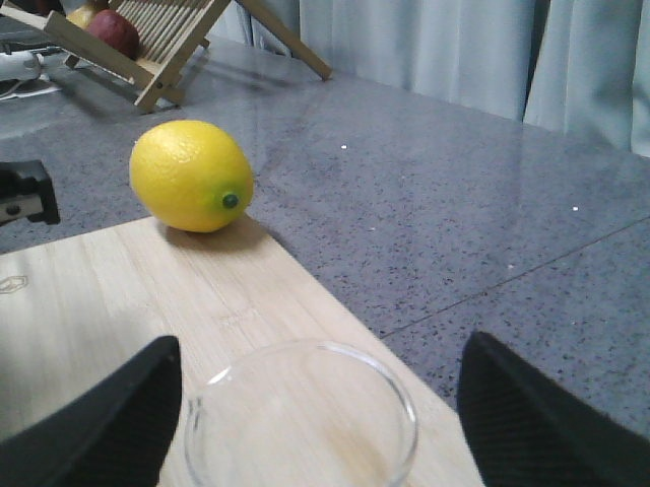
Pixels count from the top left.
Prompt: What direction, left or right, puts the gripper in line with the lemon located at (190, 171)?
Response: Left.

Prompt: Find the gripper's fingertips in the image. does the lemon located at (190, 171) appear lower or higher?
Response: Higher.

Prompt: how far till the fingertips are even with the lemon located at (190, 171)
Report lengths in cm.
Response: Roughly 16.4 centimeters.

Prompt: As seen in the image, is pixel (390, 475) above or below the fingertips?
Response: Below.

